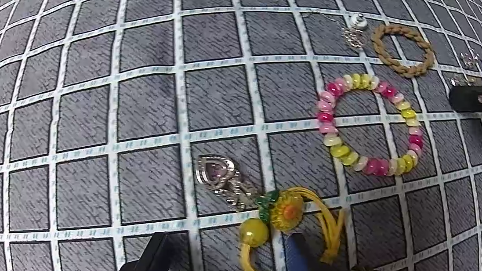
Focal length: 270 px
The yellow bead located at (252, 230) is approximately 1.3 centimeters in width.
